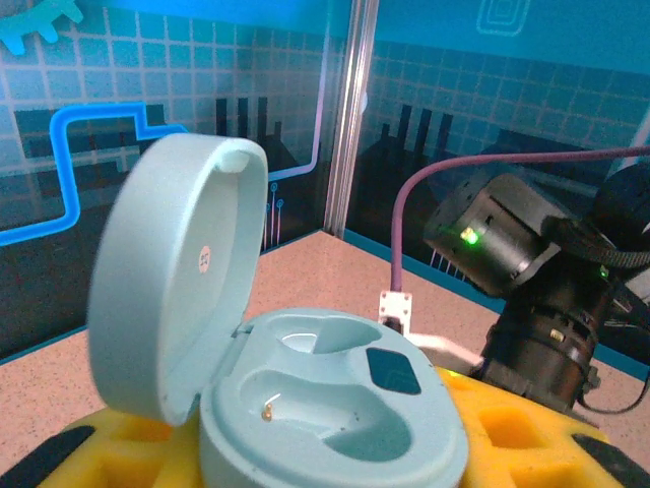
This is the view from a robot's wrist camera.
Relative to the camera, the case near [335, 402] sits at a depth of 6.2 cm.
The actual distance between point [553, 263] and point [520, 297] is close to 3.0 cm.
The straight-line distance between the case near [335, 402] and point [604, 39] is 69.9 cm.
